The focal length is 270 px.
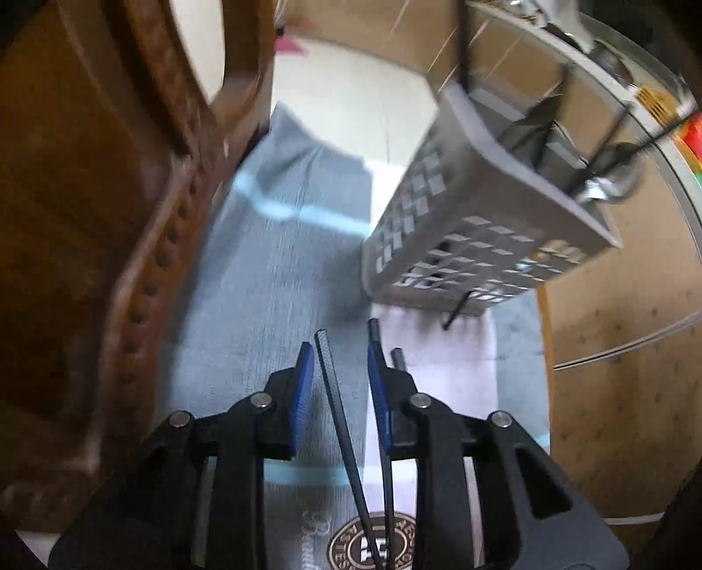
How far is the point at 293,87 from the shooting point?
998 millimetres

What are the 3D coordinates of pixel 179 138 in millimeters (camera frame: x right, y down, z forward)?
(-63, -56, 81)

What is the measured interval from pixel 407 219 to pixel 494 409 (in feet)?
0.626

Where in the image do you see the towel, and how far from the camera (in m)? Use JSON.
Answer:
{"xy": [272, 285], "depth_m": 0.192}

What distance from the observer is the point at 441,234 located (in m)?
0.131

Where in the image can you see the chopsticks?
(327, 364)

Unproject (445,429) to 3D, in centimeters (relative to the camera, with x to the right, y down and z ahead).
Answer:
(2.9, 4.1, 6.3)

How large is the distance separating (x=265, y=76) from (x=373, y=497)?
0.309 meters

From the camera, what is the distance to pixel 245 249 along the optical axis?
191 millimetres

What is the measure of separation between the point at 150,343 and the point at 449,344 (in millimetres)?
213

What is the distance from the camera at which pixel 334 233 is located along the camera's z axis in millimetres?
224

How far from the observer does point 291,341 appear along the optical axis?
0.597ft

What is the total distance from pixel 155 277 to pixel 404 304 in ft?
0.576

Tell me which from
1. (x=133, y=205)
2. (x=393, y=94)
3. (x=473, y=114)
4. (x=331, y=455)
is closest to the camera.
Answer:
(x=133, y=205)

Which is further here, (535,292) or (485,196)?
(535,292)

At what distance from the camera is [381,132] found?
3.363ft

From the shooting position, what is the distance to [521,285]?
6.63 inches

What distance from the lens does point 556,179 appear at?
0.432 ft

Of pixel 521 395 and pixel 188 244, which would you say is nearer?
pixel 188 244
